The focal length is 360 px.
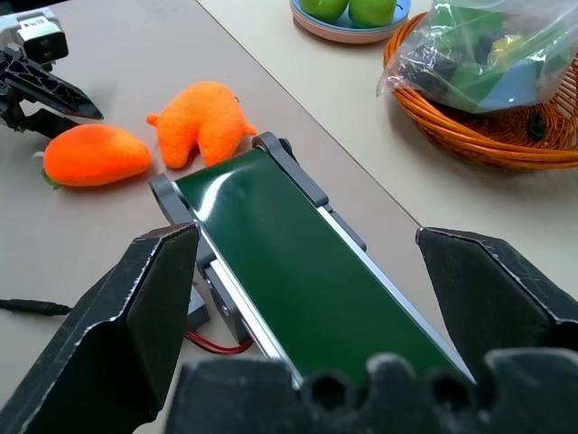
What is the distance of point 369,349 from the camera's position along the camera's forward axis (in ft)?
0.678

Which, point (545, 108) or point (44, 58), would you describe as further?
point (545, 108)

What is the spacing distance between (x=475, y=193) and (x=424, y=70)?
0.133m

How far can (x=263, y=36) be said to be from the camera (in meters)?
0.516

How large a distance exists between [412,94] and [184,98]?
22.9 cm

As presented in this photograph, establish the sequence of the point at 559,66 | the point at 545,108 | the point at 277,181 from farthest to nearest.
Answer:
1. the point at 545,108
2. the point at 559,66
3. the point at 277,181

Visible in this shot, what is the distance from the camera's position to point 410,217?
340 millimetres

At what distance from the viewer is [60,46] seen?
33.6cm

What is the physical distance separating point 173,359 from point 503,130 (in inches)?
17.11

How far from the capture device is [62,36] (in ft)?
1.090

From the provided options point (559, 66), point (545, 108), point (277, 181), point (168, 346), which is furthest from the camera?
point (545, 108)

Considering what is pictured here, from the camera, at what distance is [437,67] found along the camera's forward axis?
1.145 feet

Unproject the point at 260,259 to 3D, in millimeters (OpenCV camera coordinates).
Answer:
(-16, 29, 238)

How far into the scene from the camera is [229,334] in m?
0.268

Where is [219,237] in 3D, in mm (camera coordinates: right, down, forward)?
(-45, 15, 247)

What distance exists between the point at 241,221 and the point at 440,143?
0.254 metres

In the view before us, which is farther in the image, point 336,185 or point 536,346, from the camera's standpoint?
point 336,185

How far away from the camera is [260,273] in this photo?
9.11 inches

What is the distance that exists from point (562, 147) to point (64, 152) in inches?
19.32

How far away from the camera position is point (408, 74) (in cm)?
35.2

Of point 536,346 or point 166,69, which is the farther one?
point 166,69

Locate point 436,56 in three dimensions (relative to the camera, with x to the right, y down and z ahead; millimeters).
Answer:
(150, -158, 349)

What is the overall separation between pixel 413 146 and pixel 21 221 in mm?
394
